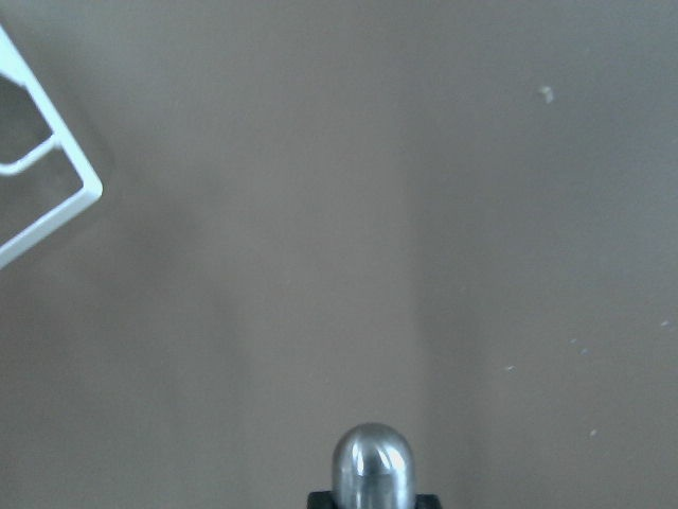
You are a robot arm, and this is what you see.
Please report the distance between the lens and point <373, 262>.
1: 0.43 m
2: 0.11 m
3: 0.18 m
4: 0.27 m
4
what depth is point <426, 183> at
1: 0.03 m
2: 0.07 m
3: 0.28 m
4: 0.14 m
3
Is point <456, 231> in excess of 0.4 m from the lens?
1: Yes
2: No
2
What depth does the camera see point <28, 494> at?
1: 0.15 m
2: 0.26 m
2
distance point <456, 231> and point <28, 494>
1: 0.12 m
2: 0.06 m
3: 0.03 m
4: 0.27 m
4
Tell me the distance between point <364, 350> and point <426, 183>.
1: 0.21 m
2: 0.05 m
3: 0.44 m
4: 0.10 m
4
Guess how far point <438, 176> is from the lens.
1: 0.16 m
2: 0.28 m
2
